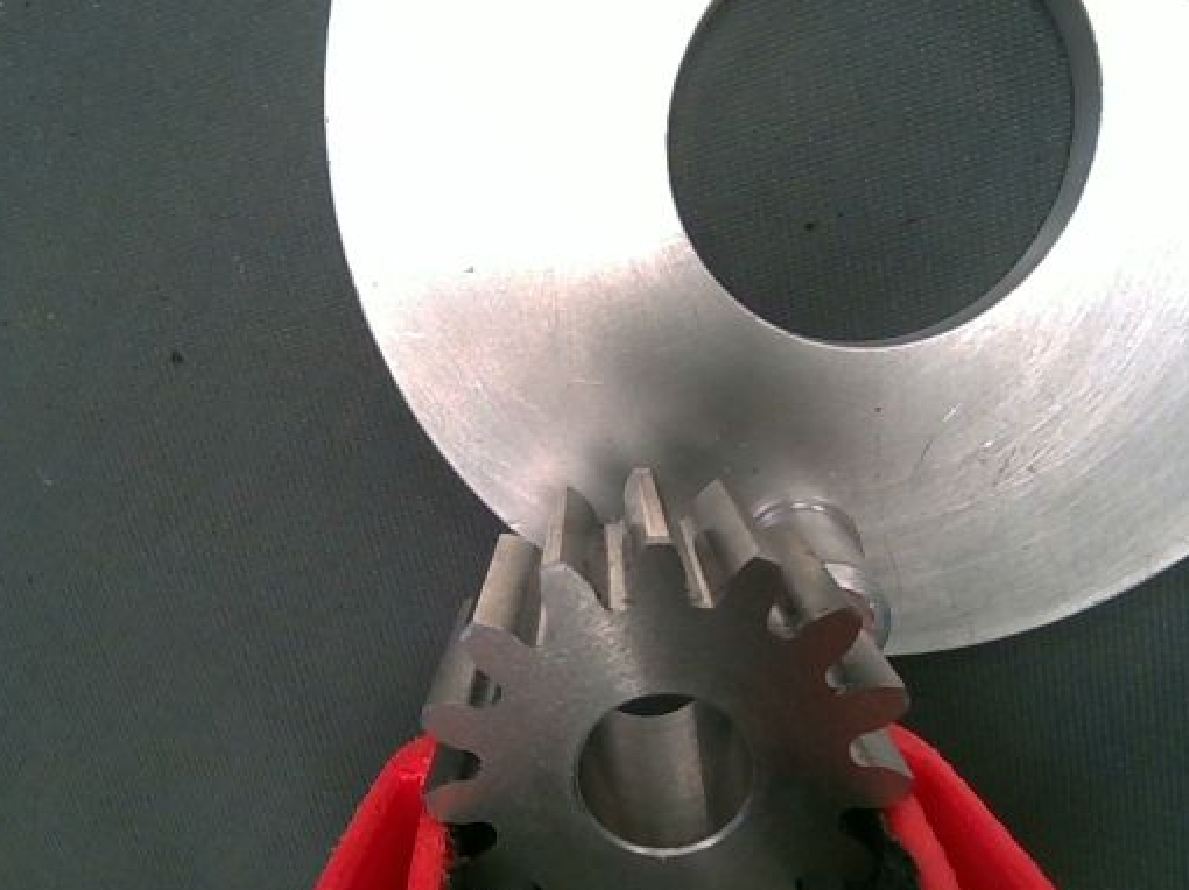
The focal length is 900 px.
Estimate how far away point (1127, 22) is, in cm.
10.6
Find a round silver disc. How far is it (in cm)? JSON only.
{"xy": [1029, 455], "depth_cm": 12.1}
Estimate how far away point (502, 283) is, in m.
0.121
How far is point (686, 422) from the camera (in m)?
0.124
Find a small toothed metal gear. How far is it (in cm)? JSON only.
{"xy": [616, 676], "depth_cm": 7.2}
